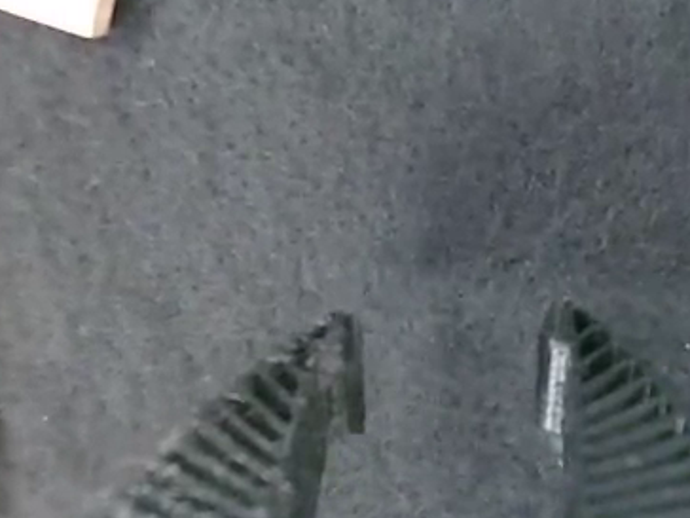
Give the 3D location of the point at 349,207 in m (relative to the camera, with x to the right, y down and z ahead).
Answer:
(0.001, -0.008, 0.132)

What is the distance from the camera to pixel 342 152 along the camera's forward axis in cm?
13.0

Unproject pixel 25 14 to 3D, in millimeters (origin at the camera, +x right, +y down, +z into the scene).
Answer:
(-44, -34, 123)

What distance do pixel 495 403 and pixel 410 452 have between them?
17 millimetres

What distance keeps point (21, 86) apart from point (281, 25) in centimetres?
4.1

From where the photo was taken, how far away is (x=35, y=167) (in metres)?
0.138

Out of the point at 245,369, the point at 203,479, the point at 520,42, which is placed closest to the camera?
the point at 203,479

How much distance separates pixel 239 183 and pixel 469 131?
0.118ft

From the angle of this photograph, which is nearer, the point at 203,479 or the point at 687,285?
the point at 203,479

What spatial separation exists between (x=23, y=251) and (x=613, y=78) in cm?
9.5

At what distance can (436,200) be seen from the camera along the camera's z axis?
130mm

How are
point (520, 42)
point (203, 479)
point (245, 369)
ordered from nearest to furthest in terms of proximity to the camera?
point (203, 479)
point (520, 42)
point (245, 369)

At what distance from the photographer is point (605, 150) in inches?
4.87

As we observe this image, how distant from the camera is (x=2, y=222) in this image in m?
0.141

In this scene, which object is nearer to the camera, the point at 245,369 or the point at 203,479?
the point at 203,479

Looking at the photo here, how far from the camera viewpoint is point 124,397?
14.7 centimetres

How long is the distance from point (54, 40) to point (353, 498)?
86mm

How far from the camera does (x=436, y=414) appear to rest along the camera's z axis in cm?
14.0

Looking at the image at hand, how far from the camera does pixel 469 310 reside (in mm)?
134

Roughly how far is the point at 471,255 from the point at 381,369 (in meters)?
0.024

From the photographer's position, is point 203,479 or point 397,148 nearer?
point 203,479

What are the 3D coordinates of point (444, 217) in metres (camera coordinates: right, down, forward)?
(0.015, -0.006, 0.130)

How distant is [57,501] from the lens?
0.155 metres
